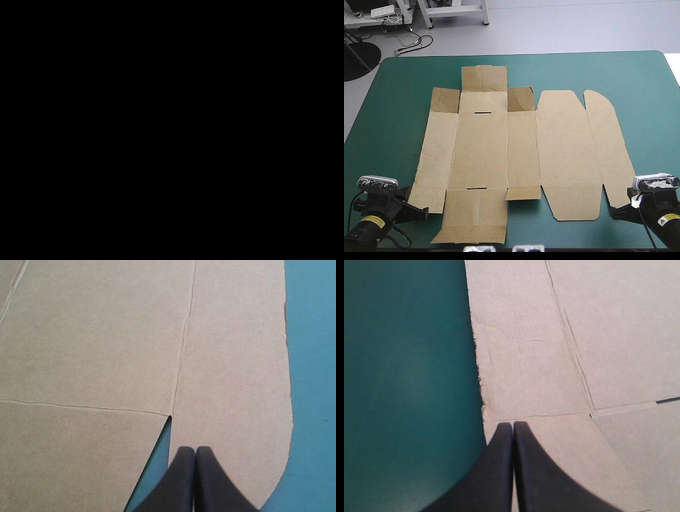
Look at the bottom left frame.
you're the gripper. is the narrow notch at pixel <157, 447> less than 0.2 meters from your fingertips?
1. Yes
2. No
1
